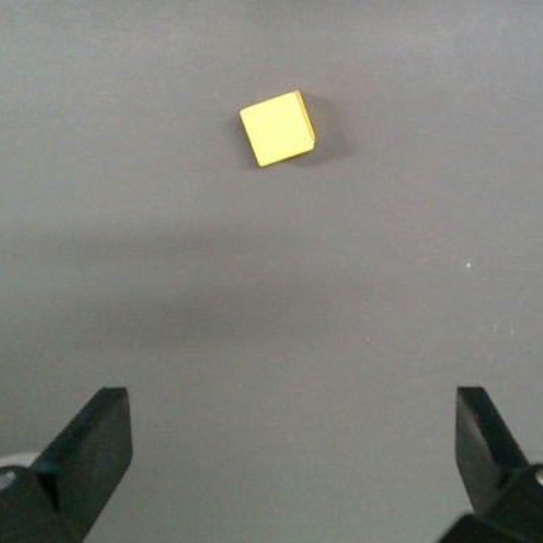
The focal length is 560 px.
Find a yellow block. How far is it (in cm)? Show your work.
Pixel: (277, 125)
Opposite edges: (249, 138), (308, 118)
Size in the image = √((308 − 249)² + (138 − 118)²) = 62 px
True size ≈ 5.2 cm
Distance from the camera = focal length × true size ÷ size in the image = 560 × 5.2 ÷ 62 = 47.0 cm
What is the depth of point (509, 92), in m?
0.501
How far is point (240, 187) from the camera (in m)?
0.528
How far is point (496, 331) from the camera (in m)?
0.556
